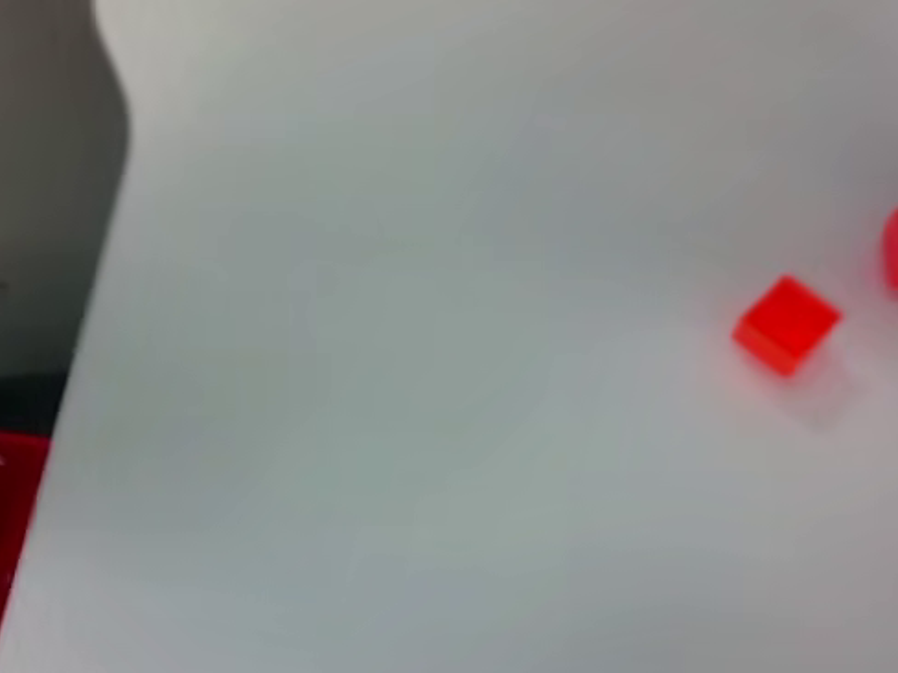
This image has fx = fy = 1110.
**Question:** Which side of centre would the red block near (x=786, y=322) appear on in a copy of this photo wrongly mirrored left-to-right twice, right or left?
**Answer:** Right.

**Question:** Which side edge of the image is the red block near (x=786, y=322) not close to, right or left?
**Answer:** Left.

